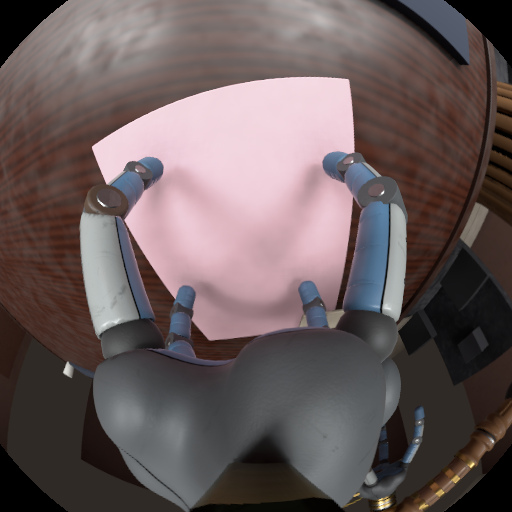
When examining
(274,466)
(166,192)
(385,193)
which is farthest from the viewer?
(166,192)

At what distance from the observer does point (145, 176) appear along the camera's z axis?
0.095 metres

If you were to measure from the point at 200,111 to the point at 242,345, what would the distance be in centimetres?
39.3

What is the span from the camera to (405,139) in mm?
130

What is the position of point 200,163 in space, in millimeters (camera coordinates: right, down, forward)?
(-47, -78, 144)

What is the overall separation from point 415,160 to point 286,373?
0.246 metres

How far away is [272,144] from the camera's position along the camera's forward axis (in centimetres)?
13.8

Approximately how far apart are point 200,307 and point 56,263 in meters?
0.273

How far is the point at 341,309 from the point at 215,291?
0.215 meters

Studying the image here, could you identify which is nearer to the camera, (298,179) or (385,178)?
(385,178)

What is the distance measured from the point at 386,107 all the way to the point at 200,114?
0.556 ft

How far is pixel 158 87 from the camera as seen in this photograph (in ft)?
0.318

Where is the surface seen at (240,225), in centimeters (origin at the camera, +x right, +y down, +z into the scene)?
(-1.5, -3.0, 18.6)

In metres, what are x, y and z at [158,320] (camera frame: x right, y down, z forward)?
(-0.173, 0.114, 0.296)

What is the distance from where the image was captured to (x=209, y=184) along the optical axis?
15.7 centimetres

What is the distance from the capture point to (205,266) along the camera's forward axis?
218 millimetres

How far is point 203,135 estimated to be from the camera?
0.129 m

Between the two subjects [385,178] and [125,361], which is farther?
[385,178]

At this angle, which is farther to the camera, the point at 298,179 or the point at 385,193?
the point at 298,179

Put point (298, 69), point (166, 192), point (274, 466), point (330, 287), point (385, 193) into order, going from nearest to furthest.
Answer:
point (274, 466)
point (385, 193)
point (298, 69)
point (166, 192)
point (330, 287)

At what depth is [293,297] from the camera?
0.267 m

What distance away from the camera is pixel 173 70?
0.089m

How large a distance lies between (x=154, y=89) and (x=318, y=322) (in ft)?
0.833
